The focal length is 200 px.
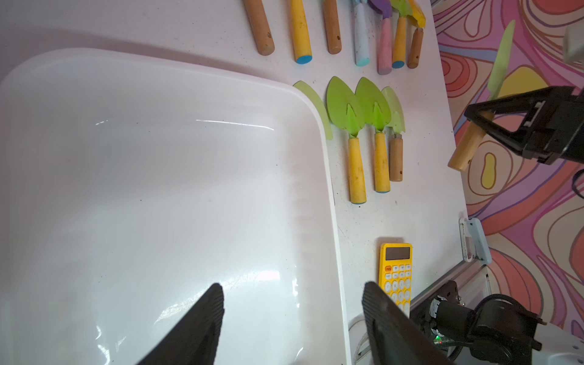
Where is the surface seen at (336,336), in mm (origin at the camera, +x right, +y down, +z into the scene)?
(50, 166, 230)

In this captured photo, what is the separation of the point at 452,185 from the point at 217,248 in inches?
23.22

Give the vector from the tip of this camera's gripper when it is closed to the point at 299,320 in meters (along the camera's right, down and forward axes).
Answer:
(0.009, 0.121, 0.171)

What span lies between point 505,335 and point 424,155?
0.322 m

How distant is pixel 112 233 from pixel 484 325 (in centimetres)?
52.0

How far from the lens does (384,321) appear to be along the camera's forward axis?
7.4cm

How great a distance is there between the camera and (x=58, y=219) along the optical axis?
16.6cm

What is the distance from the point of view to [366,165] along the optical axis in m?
0.372

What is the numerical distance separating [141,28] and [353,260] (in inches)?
15.47

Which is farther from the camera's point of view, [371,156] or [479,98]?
[479,98]

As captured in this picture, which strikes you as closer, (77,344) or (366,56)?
(77,344)

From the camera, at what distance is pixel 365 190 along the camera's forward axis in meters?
0.364

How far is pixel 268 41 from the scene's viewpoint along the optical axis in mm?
267

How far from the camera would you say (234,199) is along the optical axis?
0.780 ft

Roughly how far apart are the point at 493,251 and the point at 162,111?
820 millimetres

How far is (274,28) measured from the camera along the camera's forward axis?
0.296 metres

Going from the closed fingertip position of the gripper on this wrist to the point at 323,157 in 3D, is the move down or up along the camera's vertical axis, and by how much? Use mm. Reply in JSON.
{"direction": "up", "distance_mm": 74}

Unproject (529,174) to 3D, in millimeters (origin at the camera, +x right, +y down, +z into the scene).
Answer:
(578, -12, 494)

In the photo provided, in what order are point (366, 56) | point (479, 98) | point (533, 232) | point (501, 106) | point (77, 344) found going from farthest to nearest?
point (479, 98) > point (533, 232) > point (366, 56) > point (501, 106) > point (77, 344)

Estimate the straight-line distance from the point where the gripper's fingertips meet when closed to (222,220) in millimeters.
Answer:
156

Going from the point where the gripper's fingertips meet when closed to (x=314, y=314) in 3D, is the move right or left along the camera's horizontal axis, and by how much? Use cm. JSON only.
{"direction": "right", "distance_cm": 2.7}

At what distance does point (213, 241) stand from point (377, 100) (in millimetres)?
346

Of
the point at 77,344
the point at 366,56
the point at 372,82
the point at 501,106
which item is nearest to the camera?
the point at 77,344

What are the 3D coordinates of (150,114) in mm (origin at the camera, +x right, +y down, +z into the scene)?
(-137, -59, 196)

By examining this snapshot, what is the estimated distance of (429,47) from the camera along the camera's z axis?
542 millimetres

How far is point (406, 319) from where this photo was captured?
0.070m

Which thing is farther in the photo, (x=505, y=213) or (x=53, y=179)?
(x=505, y=213)
